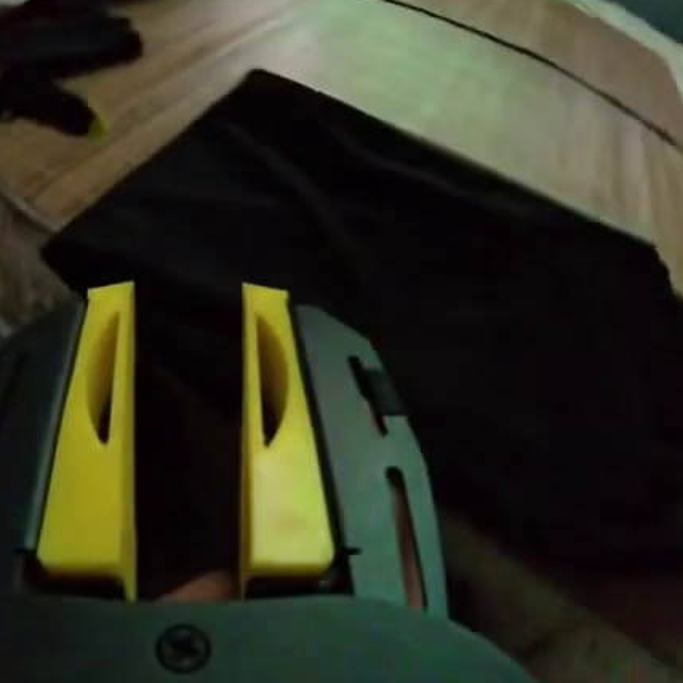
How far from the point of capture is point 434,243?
0.31 m

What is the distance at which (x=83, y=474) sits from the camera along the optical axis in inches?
2.45

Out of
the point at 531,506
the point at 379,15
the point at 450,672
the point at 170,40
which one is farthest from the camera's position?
the point at 379,15

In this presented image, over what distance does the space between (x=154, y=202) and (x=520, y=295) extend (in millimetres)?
262

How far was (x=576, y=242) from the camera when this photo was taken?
1.065 ft

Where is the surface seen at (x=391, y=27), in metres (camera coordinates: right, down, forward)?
(0.106, -0.453, 0.582)

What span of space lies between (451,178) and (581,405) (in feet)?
0.64

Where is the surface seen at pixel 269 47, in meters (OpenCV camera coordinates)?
(-0.067, -0.370, 0.491)

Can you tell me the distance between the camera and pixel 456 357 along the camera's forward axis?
0.837ft

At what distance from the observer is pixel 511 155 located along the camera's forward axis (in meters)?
0.46

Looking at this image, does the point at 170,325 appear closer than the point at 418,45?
Yes

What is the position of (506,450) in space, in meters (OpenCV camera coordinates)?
(0.087, 0.055, 0.228)

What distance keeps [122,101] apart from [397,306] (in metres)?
0.36

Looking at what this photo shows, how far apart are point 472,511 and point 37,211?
14.38 inches

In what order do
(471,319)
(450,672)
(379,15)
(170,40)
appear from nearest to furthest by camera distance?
(450,672) < (471,319) < (170,40) < (379,15)

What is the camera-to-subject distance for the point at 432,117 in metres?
0.46

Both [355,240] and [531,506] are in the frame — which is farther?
[355,240]

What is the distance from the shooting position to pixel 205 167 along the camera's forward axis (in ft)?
1.05

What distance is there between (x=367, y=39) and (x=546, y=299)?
0.47m

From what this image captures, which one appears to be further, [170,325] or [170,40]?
[170,40]

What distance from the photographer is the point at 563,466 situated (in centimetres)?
23.1

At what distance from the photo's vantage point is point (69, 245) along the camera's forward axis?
0.25m

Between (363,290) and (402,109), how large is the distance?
11.28 inches
